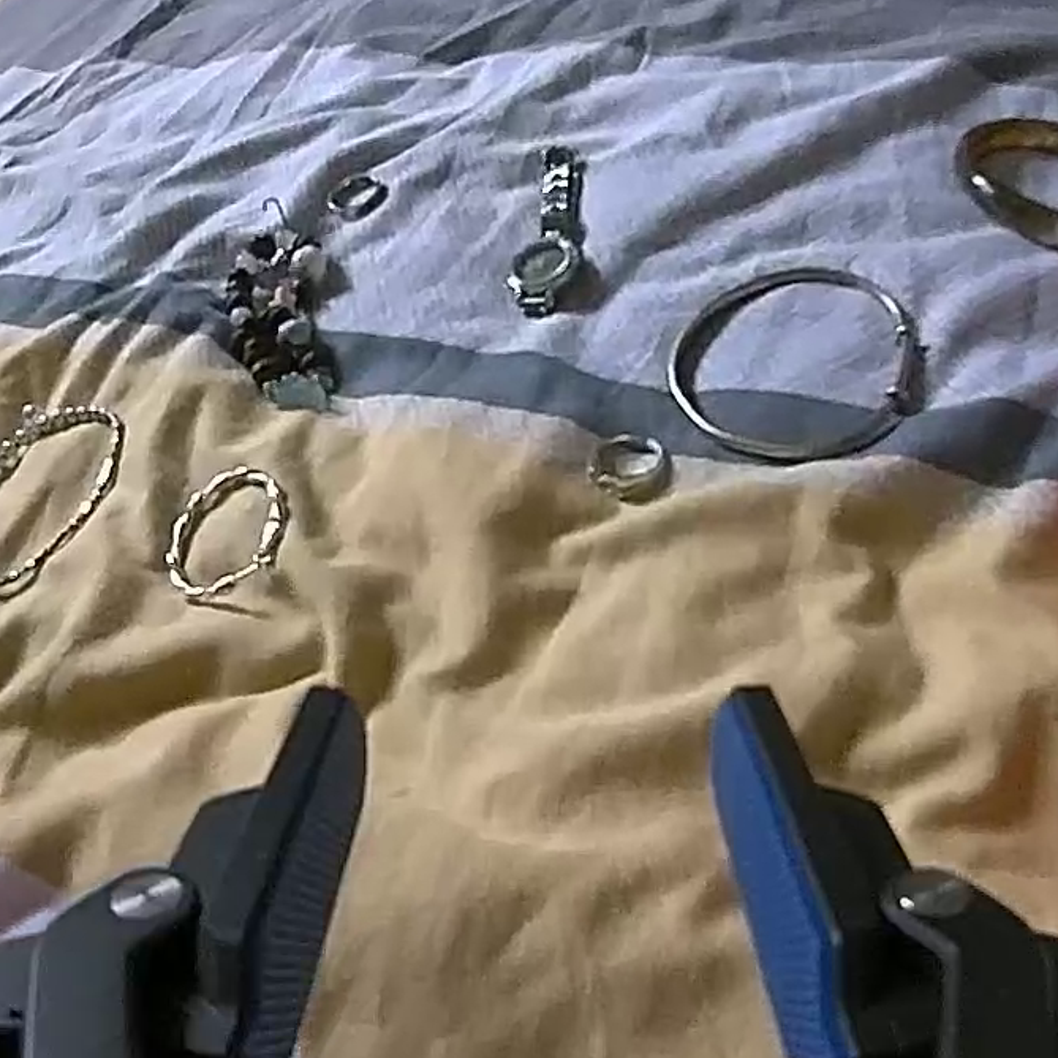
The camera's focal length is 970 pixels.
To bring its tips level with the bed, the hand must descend 3 inches.
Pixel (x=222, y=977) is 4 inches above the bed.
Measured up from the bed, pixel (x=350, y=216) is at 0 inches.
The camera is 7 inches above the bed.
